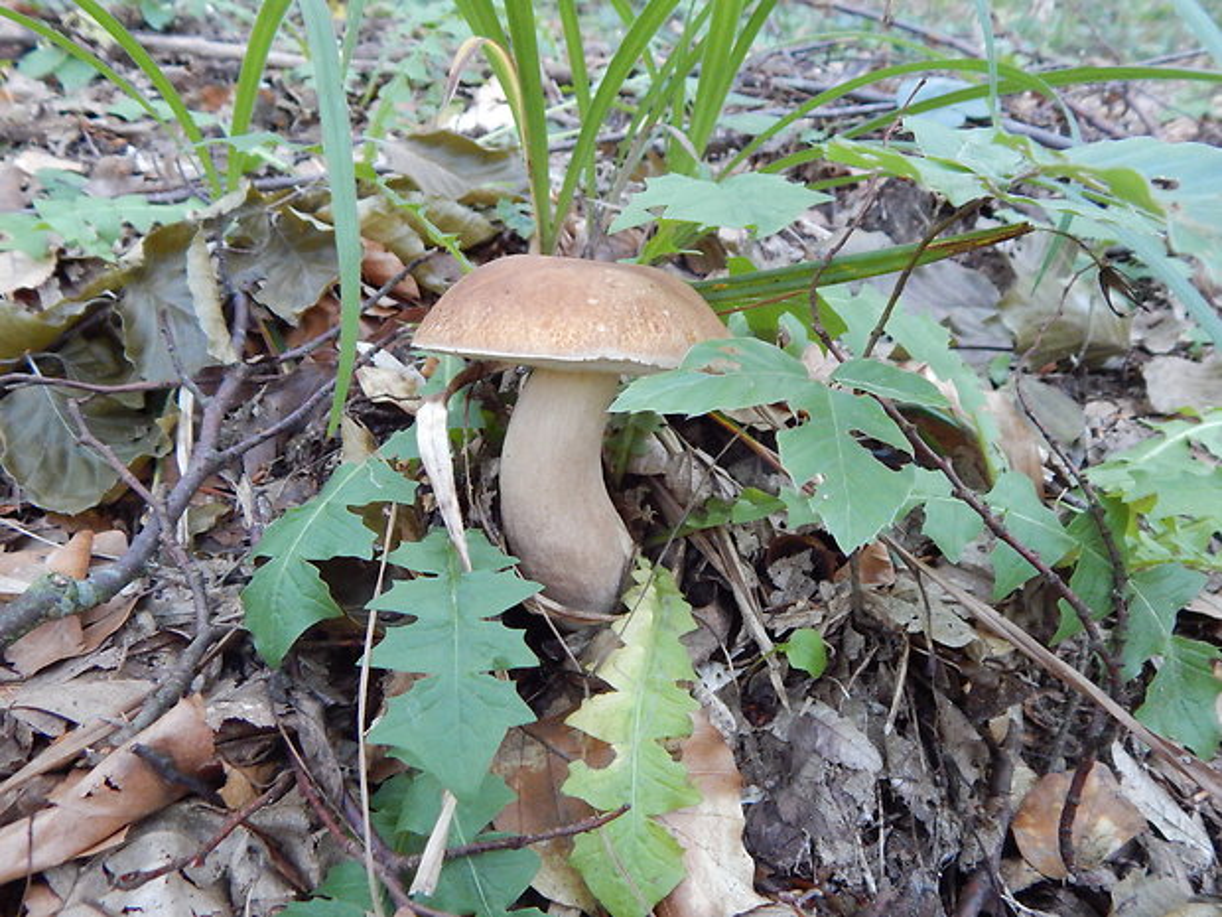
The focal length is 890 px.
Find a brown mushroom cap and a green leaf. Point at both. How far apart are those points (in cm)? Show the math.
Brown mushroom cap: pixel (570, 314), depth ≈ 25.5 cm
Green leaf: pixel (452, 663), depth ≈ 23.6 cm
Offset across the image ≈ 10.0 cm
Depth offset = 25.5 − 23.6 = 1.9 cm
Distance = √(offset across the image² + depth offset²) = √(10.0² + 1.9²) = 10.2 cm
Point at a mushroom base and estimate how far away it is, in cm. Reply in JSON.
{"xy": [564, 490], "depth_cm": 30.8}
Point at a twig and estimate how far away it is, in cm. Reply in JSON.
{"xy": [980, 509], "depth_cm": 26.2}
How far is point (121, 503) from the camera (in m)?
0.347
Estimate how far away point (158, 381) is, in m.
0.348
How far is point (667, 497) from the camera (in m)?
0.347
